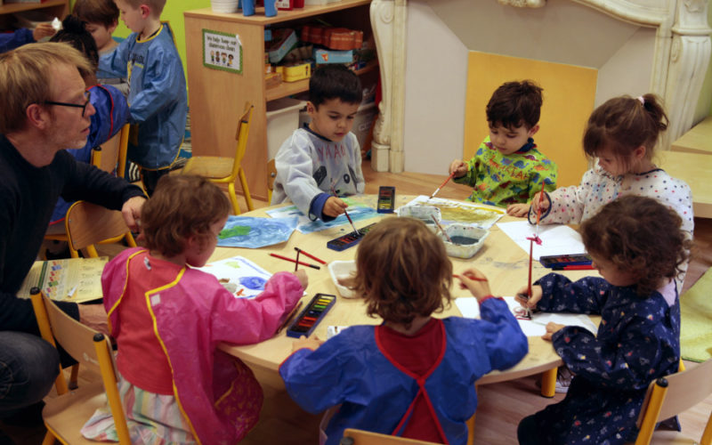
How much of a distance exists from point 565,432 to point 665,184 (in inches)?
34.1

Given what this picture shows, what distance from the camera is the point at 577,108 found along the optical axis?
388 centimetres

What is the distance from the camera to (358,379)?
1.32 m

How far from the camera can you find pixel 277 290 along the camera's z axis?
5.25 ft

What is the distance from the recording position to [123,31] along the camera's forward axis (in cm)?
528

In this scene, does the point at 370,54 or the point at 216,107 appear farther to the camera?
the point at 370,54

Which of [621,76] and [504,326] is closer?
[504,326]

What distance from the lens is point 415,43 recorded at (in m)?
4.37

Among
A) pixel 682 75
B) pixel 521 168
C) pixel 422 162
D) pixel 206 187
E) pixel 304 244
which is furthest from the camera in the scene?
pixel 422 162

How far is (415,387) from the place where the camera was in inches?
51.4

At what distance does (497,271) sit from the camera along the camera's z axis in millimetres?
1870

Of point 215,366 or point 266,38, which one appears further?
point 266,38

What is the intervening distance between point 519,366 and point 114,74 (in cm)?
306

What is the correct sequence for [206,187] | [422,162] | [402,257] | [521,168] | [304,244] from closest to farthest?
[402,257] → [206,187] → [304,244] → [521,168] → [422,162]

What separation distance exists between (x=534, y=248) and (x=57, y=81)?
1.41 m

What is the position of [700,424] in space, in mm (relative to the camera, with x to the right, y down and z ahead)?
(1162, 682, 2277)

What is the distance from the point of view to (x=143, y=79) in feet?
11.3

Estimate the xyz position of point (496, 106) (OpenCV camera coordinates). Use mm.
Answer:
(521, -432, 2512)

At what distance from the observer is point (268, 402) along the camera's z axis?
235 centimetres

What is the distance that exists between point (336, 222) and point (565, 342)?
924 mm

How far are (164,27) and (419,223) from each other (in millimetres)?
2661

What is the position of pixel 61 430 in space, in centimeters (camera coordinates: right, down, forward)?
(-68, 48, 156)

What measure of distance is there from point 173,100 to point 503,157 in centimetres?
172
